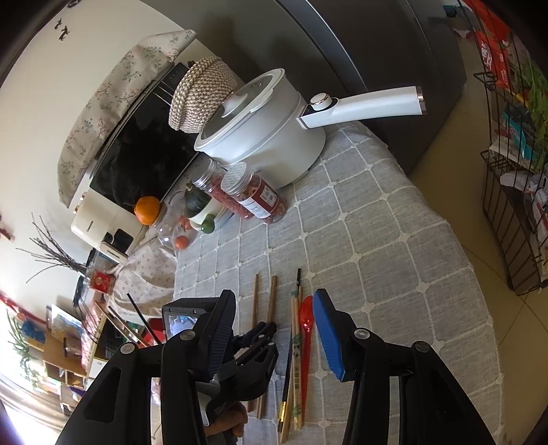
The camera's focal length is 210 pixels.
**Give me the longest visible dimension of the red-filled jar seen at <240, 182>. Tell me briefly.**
It measures roughly 12.8 centimeters.

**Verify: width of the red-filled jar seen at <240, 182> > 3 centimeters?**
Yes.

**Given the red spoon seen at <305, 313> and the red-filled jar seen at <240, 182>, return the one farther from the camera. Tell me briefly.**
The red-filled jar.

